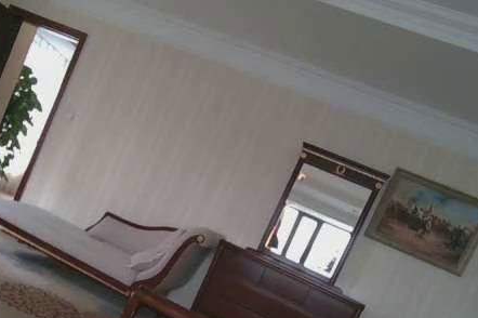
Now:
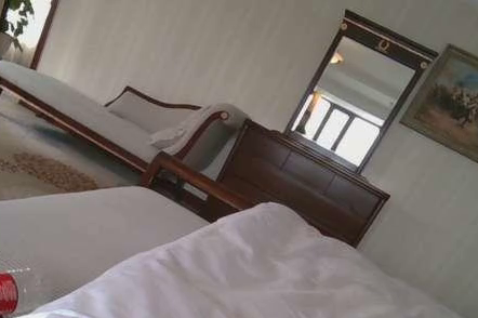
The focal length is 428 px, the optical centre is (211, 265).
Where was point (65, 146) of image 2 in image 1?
[46, 271]
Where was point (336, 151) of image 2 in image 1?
[308, 262]
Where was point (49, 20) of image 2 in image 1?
[34, 155]
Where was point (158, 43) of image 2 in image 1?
[136, 173]
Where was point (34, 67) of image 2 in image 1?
[18, 198]
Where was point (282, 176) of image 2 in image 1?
[259, 292]
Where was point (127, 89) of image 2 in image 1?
[107, 214]
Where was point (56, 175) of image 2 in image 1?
[36, 304]
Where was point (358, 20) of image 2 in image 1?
[315, 150]
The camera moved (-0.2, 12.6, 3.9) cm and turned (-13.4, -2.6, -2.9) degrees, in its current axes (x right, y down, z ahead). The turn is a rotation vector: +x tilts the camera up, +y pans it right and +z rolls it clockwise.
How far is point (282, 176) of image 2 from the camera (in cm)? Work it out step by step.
Match in image 1: (259, 292)
Lens distortion: small
Corrected for the turn = (259, 292) rotated by (13.4, 2.6, 2.9) degrees = (281, 194)
Shift in y = 194 - 176 = 18 px
Pixels from centre = 194 - 265 = -71 px
Depth = (focal length · move down - pixels from centre · move ahead) / shift = (428 · 12.6 - (-71) · 3.9) / 18 = (5392.8 - (-276.9)) / 18 = 5669.7 / 18 = 315.0 cm
